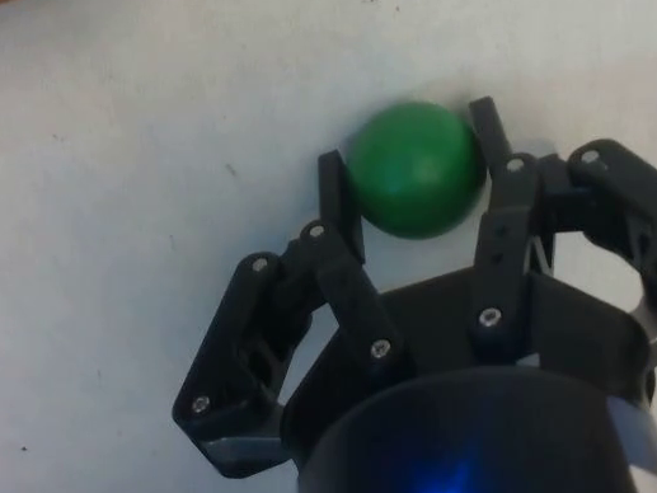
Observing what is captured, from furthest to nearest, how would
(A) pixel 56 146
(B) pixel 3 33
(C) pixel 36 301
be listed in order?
(C) pixel 36 301
(A) pixel 56 146
(B) pixel 3 33

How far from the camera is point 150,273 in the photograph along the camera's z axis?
288 mm

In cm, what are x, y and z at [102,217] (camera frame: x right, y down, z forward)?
(-8.0, -1.0, 27.3)

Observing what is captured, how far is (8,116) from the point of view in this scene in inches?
9.82

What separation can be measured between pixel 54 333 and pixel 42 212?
2.20 inches

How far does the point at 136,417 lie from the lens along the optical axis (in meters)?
0.330

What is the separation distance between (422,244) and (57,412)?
0.555 feet

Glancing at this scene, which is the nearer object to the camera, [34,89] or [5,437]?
[34,89]

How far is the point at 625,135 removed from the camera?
0.268 meters

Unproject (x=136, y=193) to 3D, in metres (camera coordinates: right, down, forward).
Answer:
(-0.066, -0.018, 0.268)

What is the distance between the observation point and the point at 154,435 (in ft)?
1.106

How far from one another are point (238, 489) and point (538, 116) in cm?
21.8

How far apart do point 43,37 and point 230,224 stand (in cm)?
8.5

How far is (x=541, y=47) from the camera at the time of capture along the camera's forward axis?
248 mm

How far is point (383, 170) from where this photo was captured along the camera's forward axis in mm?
226

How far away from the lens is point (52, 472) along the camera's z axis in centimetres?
34.6

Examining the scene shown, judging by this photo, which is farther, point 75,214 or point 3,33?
point 75,214

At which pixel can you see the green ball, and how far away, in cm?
(412, 169), 22.3 cm
